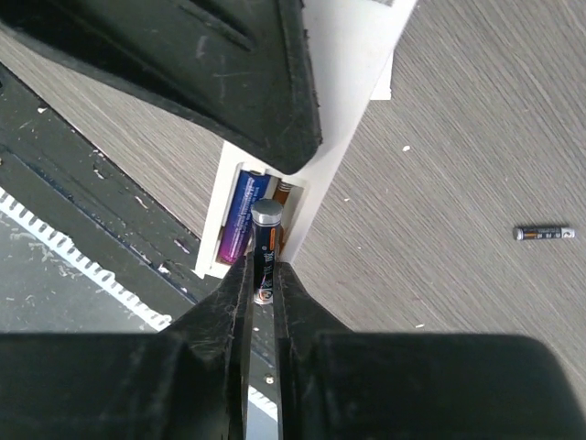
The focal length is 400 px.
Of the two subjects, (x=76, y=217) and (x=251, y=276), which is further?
(x=76, y=217)

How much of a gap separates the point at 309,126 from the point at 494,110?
9.47 inches

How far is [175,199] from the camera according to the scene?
1.131 feet

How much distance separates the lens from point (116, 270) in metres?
0.387

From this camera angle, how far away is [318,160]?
118 millimetres

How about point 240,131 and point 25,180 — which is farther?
point 25,180

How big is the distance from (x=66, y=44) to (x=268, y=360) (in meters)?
0.407

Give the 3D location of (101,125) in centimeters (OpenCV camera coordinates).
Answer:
(-15.8, -7.8, 31.6)

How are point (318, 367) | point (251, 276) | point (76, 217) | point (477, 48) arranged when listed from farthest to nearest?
point (76, 217), point (477, 48), point (251, 276), point (318, 367)

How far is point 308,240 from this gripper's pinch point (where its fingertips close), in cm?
21.0

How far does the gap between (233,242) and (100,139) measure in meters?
0.239

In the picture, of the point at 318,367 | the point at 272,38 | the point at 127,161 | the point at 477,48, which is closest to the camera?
the point at 318,367

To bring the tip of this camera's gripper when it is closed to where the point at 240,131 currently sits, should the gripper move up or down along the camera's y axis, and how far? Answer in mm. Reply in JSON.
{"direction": "up", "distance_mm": 40}

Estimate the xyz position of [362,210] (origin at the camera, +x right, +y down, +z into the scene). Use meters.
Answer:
(0.058, -0.008, 0.338)

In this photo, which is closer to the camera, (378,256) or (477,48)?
(477,48)

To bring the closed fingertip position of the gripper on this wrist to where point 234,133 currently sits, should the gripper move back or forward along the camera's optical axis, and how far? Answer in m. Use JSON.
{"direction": "back", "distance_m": 0.048}

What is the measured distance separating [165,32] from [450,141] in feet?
0.863

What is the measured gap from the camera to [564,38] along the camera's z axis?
263 mm

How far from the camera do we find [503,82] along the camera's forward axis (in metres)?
0.279

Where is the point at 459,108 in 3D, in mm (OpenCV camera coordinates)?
(119, -80, 290)

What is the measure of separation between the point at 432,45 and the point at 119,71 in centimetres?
24.2

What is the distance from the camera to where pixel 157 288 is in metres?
0.393

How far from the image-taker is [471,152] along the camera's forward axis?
30.6 centimetres

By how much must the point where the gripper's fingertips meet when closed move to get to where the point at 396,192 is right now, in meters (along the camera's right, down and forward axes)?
(0.095, -0.039, 0.178)

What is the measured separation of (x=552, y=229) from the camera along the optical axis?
0.327m

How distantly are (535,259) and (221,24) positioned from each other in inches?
13.97

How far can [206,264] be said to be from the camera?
0.154 meters
